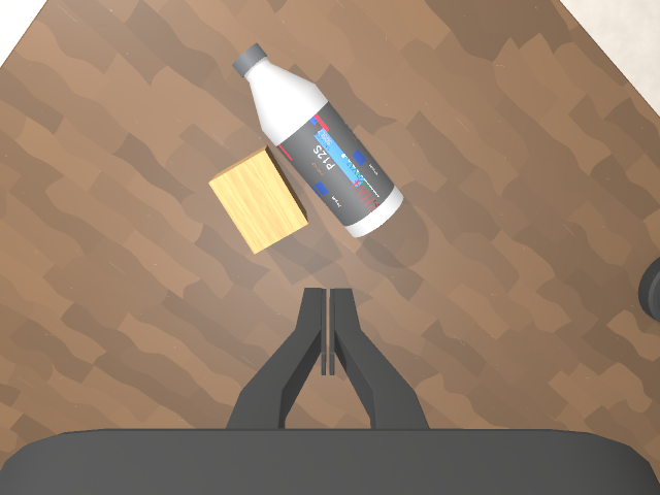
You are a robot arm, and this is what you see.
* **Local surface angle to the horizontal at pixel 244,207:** 0°
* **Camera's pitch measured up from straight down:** 17°
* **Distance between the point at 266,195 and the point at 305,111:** 8.3 cm
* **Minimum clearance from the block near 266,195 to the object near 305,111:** 0.8 cm
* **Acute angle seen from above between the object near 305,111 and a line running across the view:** 50°
